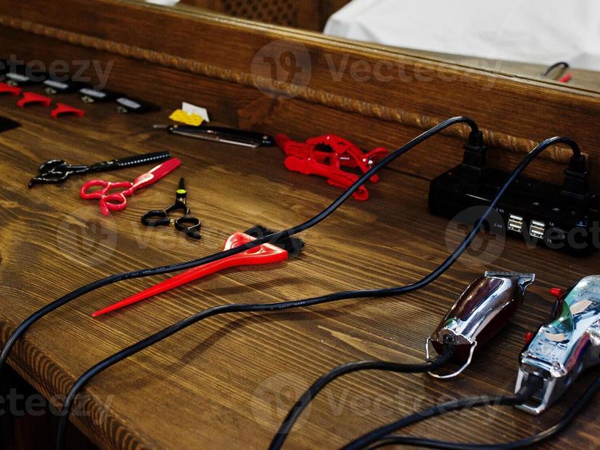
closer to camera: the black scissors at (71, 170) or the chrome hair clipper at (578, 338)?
chrome hair clipper
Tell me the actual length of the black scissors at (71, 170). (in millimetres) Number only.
155
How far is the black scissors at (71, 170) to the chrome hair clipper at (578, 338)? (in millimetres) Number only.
584
